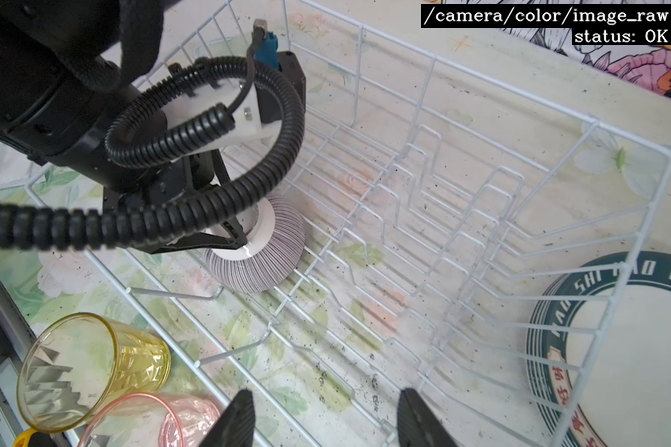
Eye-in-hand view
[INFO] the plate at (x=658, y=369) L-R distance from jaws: right by 11.5 inches
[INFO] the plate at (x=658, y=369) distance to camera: 9.9 inches
